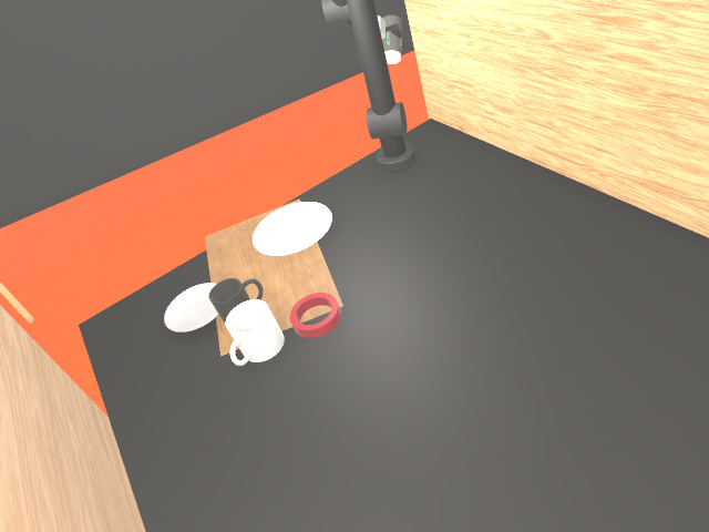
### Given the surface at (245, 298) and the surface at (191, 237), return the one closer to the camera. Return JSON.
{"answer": "surface at (245, 298)"}

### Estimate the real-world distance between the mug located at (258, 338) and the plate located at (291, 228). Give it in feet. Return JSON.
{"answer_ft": 1.4}

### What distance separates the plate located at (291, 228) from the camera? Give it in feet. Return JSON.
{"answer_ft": 4.7}

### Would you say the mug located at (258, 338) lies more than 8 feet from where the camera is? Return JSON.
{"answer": false}

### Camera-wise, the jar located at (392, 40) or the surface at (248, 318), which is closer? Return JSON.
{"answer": "surface at (248, 318)"}

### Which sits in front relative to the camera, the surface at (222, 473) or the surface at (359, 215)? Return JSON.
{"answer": "surface at (222, 473)"}

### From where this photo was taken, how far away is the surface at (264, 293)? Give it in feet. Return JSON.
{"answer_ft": 4.3}

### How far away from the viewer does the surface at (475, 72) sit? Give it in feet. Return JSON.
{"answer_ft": 4.6}

